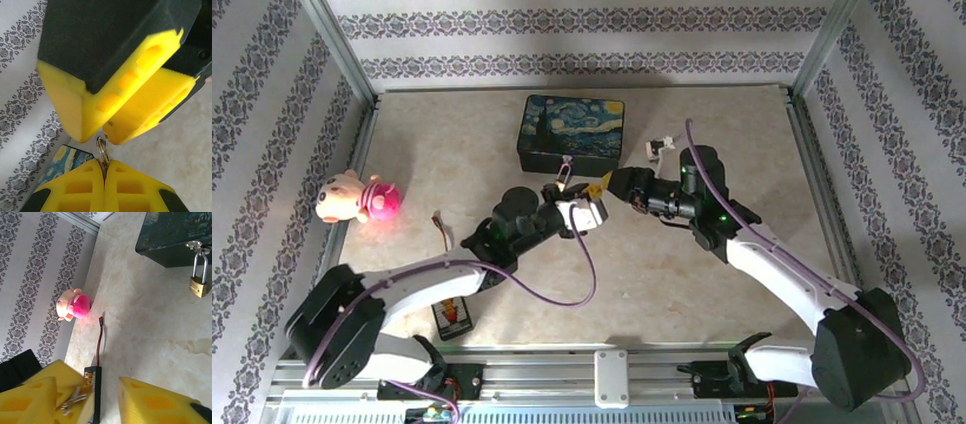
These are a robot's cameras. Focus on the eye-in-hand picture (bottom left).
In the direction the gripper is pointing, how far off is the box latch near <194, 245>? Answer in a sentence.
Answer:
Looking down the gripper's axis, the fingertips are behind the box latch near <194, 245> by 0.189 metres.
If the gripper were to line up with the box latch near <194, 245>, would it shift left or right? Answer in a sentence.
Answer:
Relative to the end effector, the box latch near <194, 245> falls on the right.
